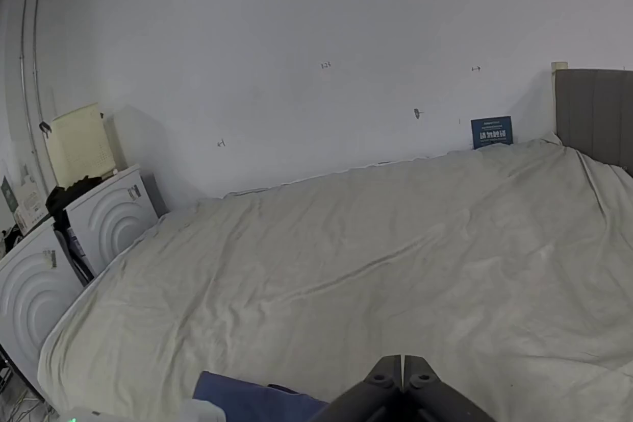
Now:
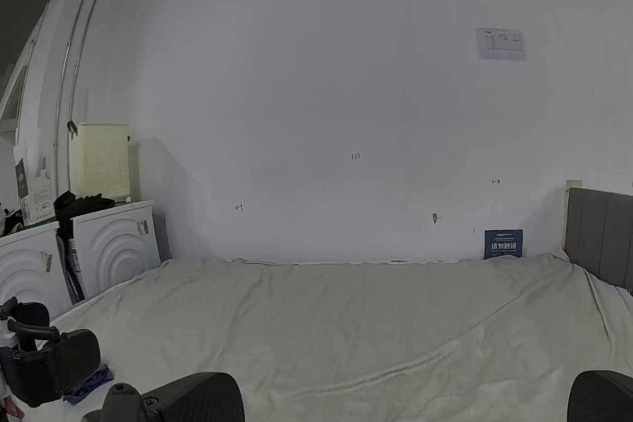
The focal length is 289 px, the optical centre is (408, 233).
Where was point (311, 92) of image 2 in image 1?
[269, 13]
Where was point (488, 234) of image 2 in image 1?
[475, 124]
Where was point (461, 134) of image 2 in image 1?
[433, 25]
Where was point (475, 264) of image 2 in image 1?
[463, 154]
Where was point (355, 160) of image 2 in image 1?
[326, 69]
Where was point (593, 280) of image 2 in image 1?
[586, 160]
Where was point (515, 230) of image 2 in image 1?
[503, 117]
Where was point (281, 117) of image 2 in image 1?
[244, 44]
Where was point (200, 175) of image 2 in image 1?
[177, 124]
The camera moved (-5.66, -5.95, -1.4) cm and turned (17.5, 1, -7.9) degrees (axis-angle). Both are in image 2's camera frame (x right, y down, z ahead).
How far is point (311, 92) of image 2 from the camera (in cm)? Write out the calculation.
In image 1: (269, 13)
Lens distortion: too large to triangulate
Depth by eye ≈ 117.5 cm
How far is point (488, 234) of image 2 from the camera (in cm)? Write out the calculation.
In image 1: (475, 124)
Lens distortion: too large to triangulate
Depth by eye ≈ 125.4 cm
